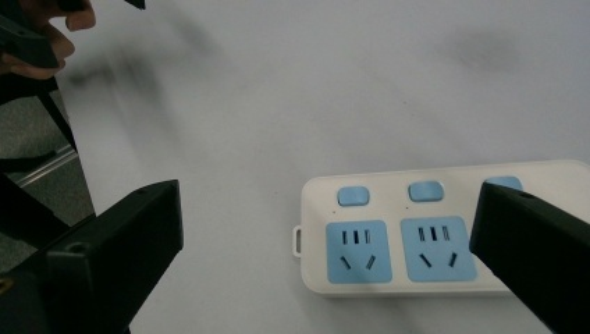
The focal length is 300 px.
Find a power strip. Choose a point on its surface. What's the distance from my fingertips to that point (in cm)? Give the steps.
Where the fingertips would meet: pixel (318, 184), depth ≈ 11.2 cm
Power strip: pixel (381, 233), depth ≈ 17.1 cm
Forward = object depth − fingertip depth = 17.1 − 11.2 = 5.9 cm
Right of the fingertips ≈ 4.1 cm
Down from the fingertips ≈ 3.1 cm
Straight-line distance = √(forward² + right² + down²) = √(5.9² + 4.1² + 3.1²) = 7.8 cm
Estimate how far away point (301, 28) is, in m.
0.312
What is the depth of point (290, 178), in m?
0.232
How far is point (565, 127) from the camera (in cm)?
20.8
